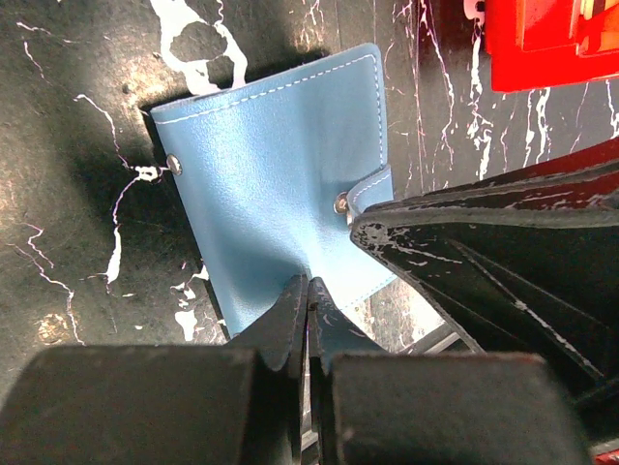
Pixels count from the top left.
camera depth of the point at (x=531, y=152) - 22.8 cm.
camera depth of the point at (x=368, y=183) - 14.8 cm.
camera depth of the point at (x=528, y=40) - 13.9 cm.
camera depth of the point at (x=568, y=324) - 9.3 cm.
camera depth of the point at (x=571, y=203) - 8.1 cm.
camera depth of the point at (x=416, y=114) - 17.1 cm.
